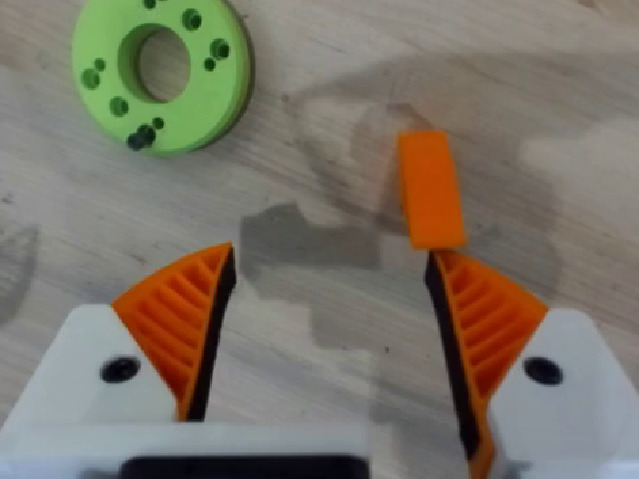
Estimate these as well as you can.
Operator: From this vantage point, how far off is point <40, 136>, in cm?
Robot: 27.0
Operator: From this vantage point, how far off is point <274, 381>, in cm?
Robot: 28.3
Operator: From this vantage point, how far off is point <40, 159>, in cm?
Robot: 27.4
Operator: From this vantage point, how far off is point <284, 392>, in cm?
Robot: 28.3
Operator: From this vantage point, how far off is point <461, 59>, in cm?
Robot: 22.9
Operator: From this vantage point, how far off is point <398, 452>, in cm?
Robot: 28.3
